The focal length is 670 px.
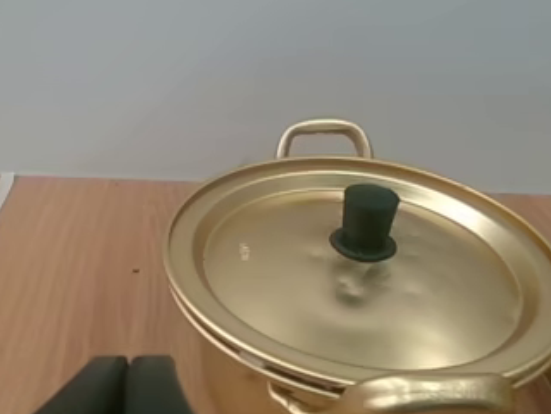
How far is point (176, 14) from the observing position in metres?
0.431

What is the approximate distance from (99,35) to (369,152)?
0.195m

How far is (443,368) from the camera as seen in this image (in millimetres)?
231

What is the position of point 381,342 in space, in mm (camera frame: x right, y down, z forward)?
(37, 49, 243)

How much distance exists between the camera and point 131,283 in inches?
14.94

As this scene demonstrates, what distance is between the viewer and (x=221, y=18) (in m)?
0.434

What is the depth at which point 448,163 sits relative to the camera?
0.500 m

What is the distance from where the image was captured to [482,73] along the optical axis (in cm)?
46.6

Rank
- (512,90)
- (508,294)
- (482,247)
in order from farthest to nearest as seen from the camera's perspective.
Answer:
(512,90)
(482,247)
(508,294)

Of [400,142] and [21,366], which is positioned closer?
[21,366]

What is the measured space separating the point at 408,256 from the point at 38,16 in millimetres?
288

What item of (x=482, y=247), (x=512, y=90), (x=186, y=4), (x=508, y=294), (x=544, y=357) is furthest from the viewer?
(x=512, y=90)

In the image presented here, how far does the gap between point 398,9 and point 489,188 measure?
0.157 metres

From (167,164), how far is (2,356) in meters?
0.206

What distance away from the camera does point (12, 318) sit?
0.343 meters

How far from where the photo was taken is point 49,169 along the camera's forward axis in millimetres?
481

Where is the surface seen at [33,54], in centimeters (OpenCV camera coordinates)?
(-16.1, -10.2, 43.5)

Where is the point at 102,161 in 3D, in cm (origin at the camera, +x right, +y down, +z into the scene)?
(-12.6, -3.3, 48.0)

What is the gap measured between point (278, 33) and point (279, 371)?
10.65 inches

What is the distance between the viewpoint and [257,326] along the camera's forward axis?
247 millimetres

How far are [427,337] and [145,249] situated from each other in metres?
0.215

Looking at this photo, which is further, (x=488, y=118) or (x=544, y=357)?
(x=488, y=118)
